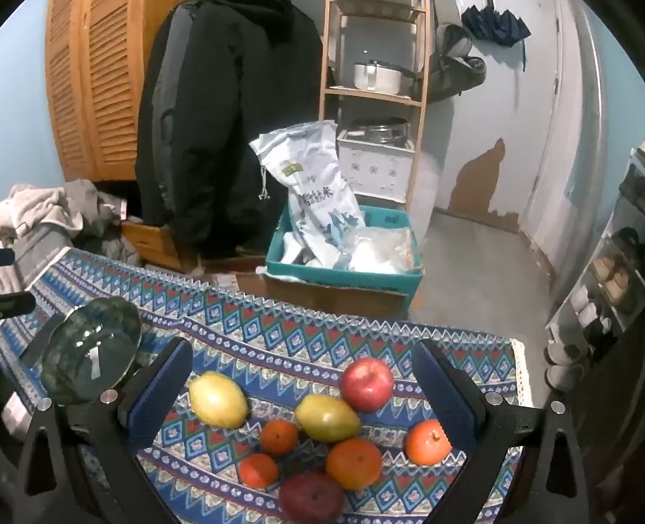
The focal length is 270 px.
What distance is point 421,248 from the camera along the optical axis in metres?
1.266

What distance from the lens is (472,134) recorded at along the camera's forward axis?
1226 mm

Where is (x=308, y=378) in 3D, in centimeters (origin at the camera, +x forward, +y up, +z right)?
(36.1, -16.9, -1.9)

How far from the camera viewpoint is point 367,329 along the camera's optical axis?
1.339ft

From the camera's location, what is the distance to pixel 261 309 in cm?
42.9

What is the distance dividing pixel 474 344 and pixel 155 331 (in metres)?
0.550

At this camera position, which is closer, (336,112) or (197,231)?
(197,231)

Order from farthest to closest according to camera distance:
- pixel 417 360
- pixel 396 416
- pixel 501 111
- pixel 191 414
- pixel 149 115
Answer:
pixel 501 111 → pixel 149 115 → pixel 396 416 → pixel 191 414 → pixel 417 360

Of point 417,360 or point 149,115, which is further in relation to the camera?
point 149,115

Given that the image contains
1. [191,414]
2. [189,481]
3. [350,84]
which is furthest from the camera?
[350,84]

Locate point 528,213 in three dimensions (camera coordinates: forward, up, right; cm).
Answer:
(136.5, 32.7, 138.9)

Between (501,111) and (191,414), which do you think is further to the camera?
(501,111)

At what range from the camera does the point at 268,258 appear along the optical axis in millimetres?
574

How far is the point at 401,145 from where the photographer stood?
771 mm

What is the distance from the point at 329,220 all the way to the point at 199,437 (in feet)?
1.652

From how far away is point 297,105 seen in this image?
63.5 cm

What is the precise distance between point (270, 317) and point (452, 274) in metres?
0.989

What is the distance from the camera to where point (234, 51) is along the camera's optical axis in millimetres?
469

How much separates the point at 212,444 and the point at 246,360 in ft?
0.462

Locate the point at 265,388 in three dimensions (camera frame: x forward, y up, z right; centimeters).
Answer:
(34.1, -18.0, -7.9)

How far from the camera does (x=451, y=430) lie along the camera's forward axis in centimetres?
7.0

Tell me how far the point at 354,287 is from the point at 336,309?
88 mm

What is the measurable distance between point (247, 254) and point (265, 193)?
0.416 m
